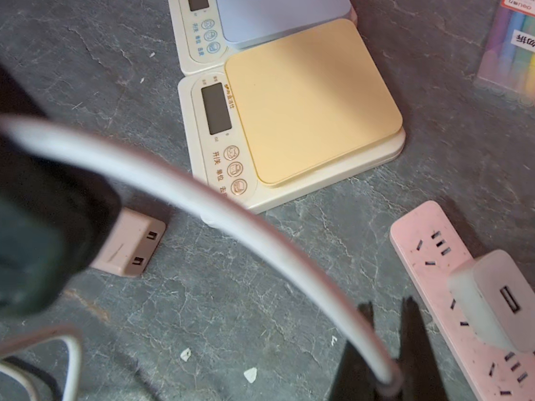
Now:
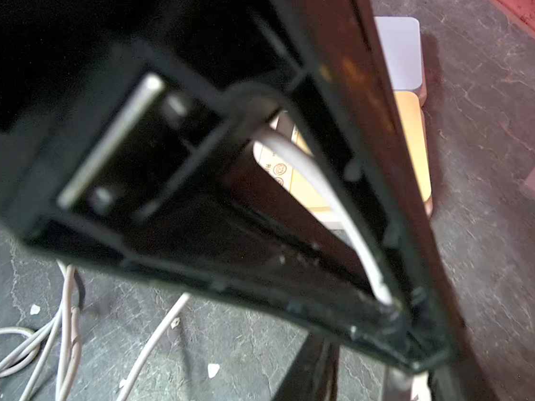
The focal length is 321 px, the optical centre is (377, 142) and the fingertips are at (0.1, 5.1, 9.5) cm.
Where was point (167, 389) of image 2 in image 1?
out of view
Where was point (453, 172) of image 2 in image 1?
[409, 89]
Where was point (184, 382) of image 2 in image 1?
out of view
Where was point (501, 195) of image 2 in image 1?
[460, 96]
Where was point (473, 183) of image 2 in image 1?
[431, 93]
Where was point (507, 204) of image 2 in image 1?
[467, 102]
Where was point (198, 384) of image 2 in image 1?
[242, 394]
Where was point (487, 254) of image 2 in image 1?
[464, 154]
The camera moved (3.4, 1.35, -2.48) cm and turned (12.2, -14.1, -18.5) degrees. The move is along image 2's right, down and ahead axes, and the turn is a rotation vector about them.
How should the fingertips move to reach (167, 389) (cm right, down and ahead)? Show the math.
Match in image 1: out of view, so can't triangulate
Depth: about 22.8 cm
Right of the camera: about -15.0 cm
Down from the camera: about 16.4 cm
Offset = (right, down, depth) - fingertips = (-15.0, 16.4, 22.8) - (0.1, 5.1, 9.5) = (-15.1, 11.3, 13.3) cm
Between the fingers? no
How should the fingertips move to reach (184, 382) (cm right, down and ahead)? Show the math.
Match in image 1: out of view, so can't triangulate
Depth: about 23.1 cm
Right of the camera: about -14.0 cm
Down from the camera: about 16.2 cm
Offset = (right, down, depth) - fingertips = (-14.0, 16.2, 23.1) - (0.1, 5.1, 9.5) = (-14.1, 11.1, 13.6) cm
Between the fingers? no
